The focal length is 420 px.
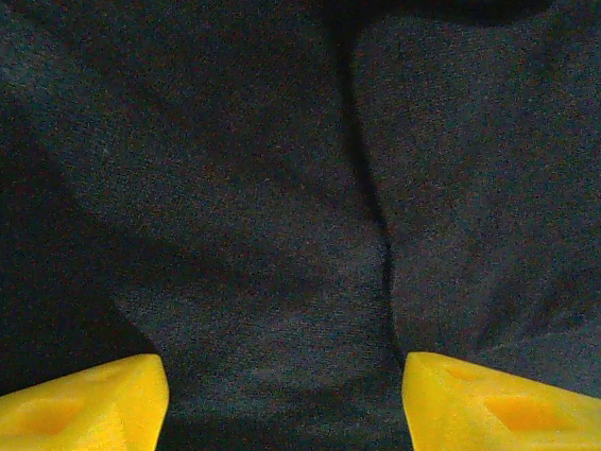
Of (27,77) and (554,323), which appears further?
(554,323)

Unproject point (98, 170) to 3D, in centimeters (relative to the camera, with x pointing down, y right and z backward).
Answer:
(-1.0, -3.6, -7.2)

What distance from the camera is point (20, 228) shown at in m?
0.069

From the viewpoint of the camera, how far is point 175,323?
8.7 cm

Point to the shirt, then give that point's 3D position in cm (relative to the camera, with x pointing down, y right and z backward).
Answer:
(263, 174), at (-1.1, -0.8, -8.8)

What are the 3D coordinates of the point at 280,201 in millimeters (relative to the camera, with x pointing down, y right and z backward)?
(-5, -4, -92)

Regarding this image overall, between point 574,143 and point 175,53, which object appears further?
point 574,143

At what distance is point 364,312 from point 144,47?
81 millimetres

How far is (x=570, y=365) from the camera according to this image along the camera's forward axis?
167mm

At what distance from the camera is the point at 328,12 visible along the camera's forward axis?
0.282 feet

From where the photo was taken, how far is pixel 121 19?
0.068 meters

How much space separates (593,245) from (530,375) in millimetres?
53

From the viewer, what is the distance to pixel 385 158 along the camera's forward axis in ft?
0.339

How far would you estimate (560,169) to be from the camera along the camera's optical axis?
13.9 centimetres

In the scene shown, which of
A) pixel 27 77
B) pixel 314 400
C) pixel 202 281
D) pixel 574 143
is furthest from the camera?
pixel 574 143

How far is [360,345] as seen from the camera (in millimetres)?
114

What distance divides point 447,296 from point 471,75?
0.203 feet
